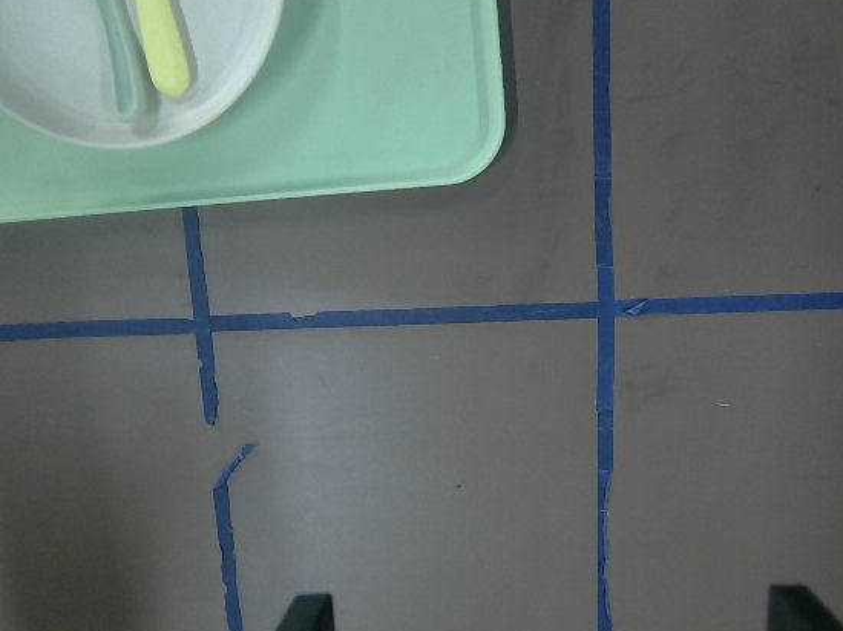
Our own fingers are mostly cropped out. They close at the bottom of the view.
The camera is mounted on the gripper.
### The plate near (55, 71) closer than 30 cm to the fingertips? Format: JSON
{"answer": false}

